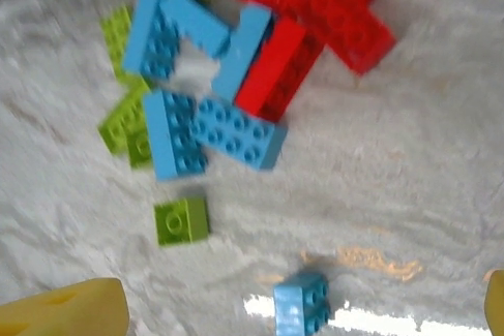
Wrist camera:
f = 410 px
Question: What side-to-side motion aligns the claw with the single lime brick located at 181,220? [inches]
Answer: Roughly 3.3in left for the single lime brick located at 181,220.

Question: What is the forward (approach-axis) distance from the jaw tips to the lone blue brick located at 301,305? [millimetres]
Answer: About 99mm along the axis.

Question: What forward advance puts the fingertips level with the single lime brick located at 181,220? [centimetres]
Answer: Still 16.4cm.

